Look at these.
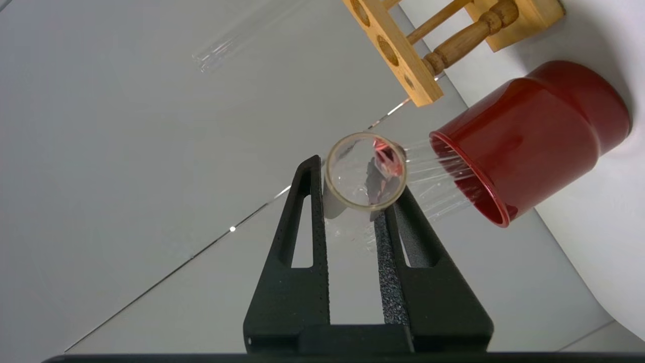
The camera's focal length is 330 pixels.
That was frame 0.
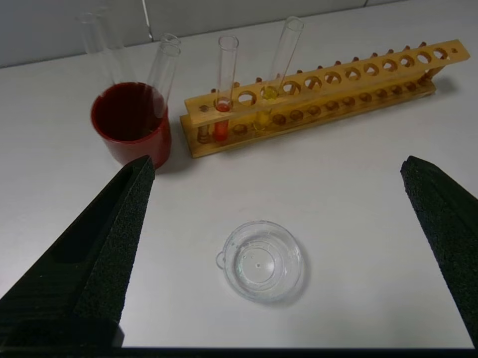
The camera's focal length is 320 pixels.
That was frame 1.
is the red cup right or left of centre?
left

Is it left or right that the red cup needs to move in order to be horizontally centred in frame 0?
left

